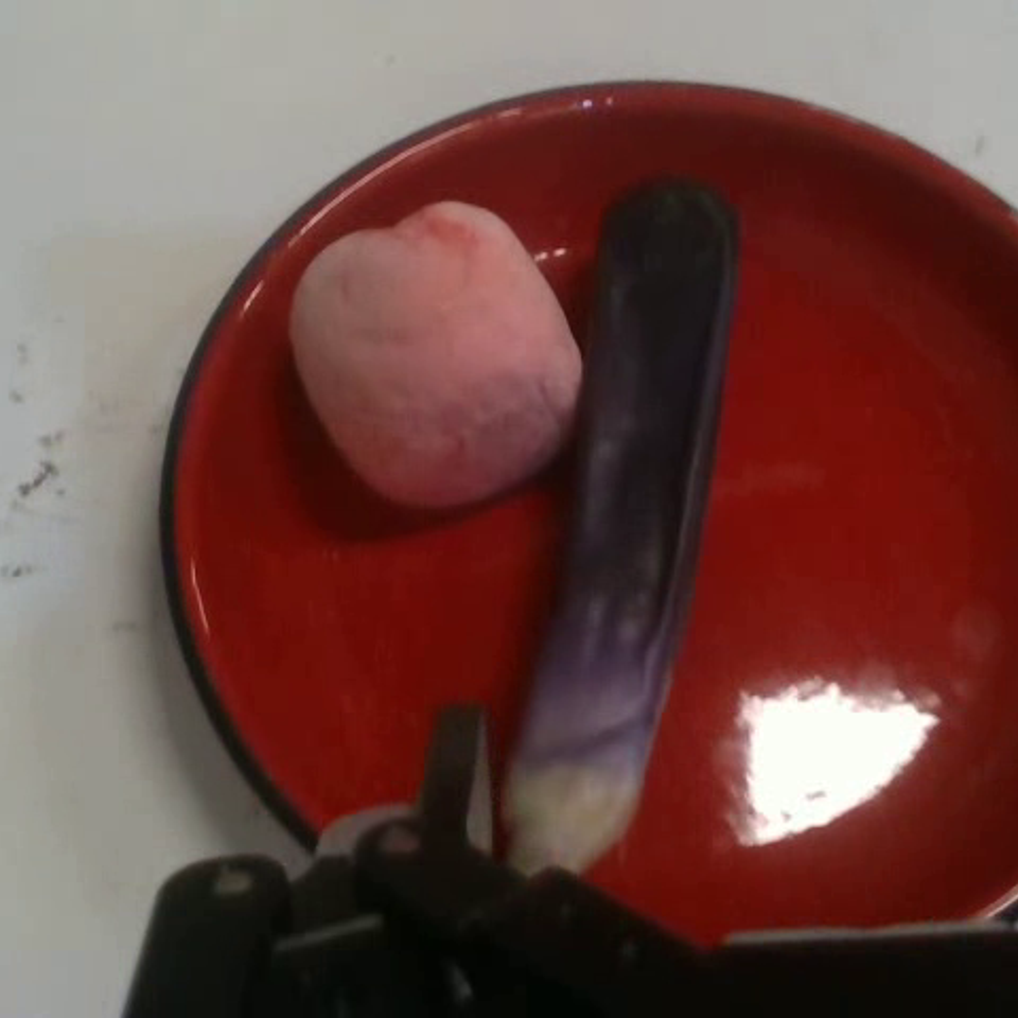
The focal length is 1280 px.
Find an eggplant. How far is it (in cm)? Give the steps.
Position in the image: (650, 397)
Opposite edges: (571, 520), (699, 542)
Size in the image = √((699 - 571)² + (542 - 520)²) = 130 px
Actual size ≈ 3.1 cm
Depth = focal length × actual size / size in the image = 1280 × 3.1 / 130 = 30.5 cm
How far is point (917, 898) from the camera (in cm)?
27.9
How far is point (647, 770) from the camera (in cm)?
30.3
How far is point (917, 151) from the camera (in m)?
0.35
